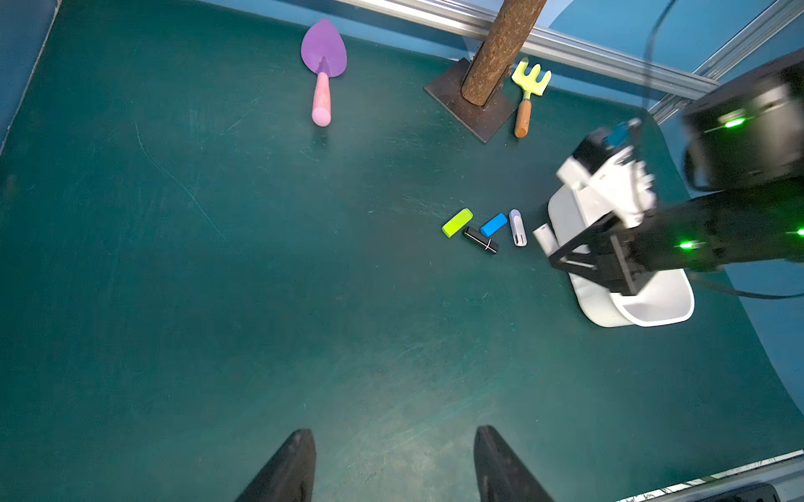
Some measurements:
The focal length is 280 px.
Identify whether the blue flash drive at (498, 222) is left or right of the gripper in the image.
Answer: Right
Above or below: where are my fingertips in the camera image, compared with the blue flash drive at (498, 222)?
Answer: Below
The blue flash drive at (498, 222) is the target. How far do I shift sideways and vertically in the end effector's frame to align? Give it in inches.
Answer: Right: 5.8 in, then down: 2.1 in
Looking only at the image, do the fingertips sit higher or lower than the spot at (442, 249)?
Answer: Lower
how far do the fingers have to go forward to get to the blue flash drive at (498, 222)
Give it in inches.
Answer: 13.1 in
